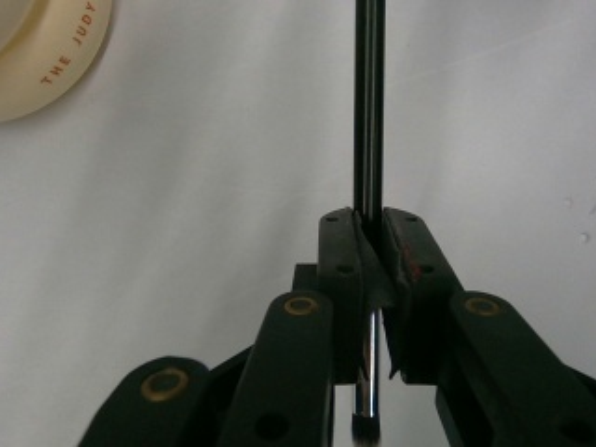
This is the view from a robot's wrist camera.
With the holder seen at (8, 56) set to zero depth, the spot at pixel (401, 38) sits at 23 mm.
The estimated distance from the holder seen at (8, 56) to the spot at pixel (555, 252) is 199 mm.
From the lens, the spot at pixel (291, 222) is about 158 mm away.
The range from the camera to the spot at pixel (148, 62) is 159 mm.
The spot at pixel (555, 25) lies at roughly 146 mm from the camera.
